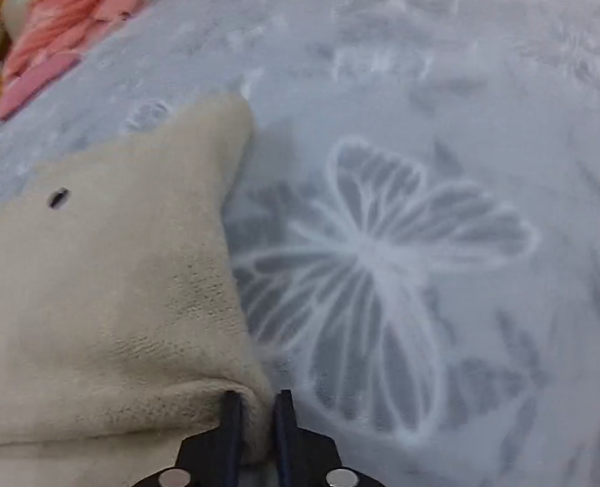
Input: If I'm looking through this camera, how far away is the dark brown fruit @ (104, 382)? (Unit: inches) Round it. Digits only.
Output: no dark brown fruit in view
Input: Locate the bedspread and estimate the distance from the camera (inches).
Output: (476, 202), 6 inches
